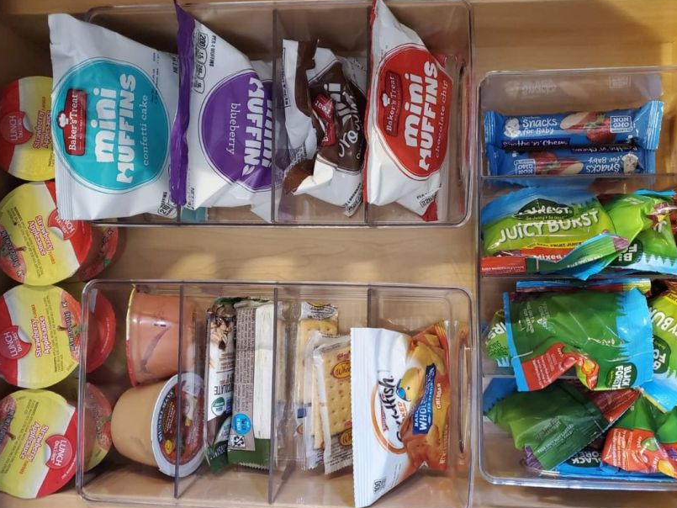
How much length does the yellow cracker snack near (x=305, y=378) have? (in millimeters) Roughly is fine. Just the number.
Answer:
125
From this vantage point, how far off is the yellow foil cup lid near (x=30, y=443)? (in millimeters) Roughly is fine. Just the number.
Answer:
632
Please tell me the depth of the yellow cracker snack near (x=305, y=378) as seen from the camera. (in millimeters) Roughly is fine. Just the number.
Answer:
622
